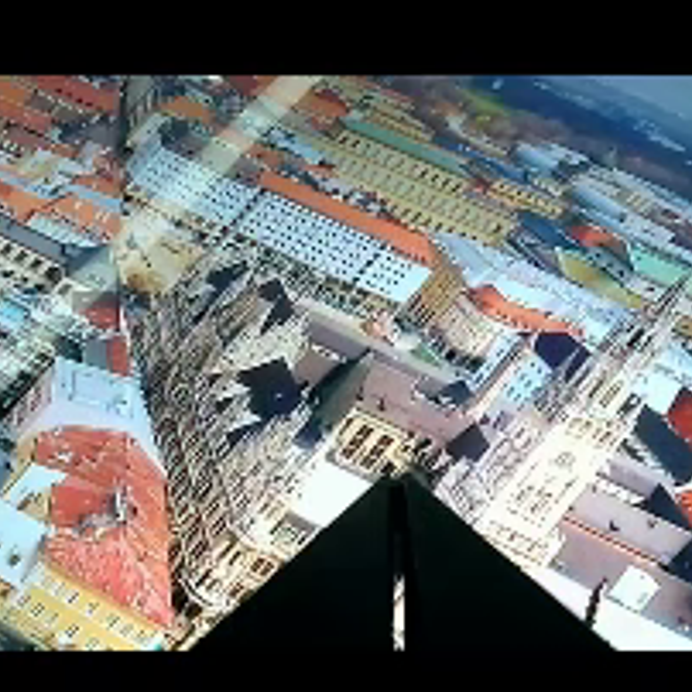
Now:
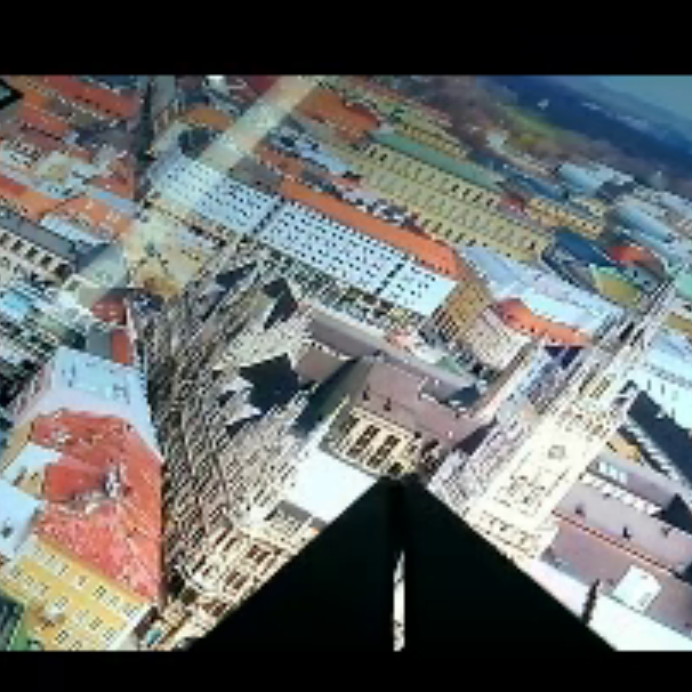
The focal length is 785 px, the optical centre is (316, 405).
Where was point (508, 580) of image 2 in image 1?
on the gripper
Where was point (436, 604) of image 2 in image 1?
on the gripper
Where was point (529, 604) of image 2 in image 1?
on the gripper
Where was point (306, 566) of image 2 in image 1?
on the gripper
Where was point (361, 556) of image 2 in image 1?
on the gripper
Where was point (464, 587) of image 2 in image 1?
on the gripper
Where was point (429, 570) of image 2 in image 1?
on the gripper
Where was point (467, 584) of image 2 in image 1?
on the gripper
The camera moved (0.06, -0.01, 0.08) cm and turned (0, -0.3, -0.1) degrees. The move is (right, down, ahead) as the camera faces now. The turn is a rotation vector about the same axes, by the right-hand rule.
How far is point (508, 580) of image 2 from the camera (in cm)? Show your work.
In image 1: it moves with the camera, so can't triangulate
Estimated depth: about 11.8 cm
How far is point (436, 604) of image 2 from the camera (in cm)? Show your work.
In image 1: it moves with the camera, so can't triangulate
Estimated depth: about 12.0 cm
